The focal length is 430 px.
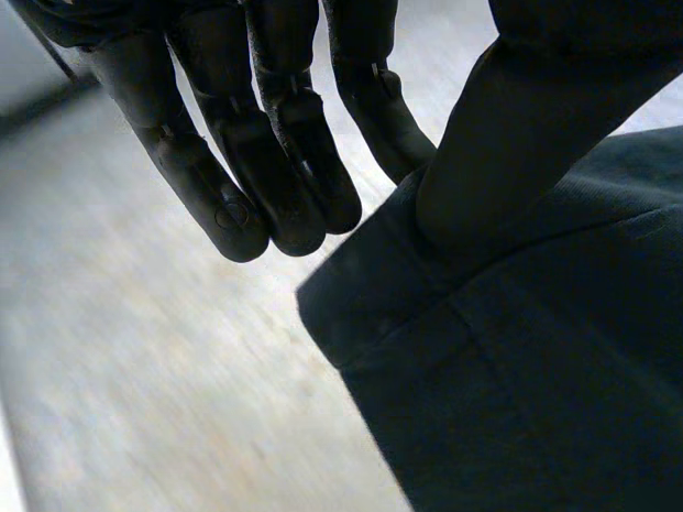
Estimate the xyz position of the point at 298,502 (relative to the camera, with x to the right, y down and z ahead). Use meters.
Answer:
(-0.105, 0.605, 1.045)

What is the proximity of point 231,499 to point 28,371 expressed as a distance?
781 millimetres

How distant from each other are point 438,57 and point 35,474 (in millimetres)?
2047

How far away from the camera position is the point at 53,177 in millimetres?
1728

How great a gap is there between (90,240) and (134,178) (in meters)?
0.29

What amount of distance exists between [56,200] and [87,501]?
43.41 inches

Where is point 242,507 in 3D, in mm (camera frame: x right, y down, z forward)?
(-245, 622, 1056)

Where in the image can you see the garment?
(519, 369)

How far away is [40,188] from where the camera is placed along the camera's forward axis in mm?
1706

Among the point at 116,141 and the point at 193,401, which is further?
the point at 116,141

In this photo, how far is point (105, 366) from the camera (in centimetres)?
129.6

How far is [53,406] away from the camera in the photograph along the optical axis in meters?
1.26

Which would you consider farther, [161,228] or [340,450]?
[161,228]

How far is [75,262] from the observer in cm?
150.6

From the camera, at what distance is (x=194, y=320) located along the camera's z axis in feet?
4.36

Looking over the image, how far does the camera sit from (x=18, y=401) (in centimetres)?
128.0

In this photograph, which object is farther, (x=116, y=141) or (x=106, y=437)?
(x=116, y=141)

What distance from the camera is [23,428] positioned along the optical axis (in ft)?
4.05
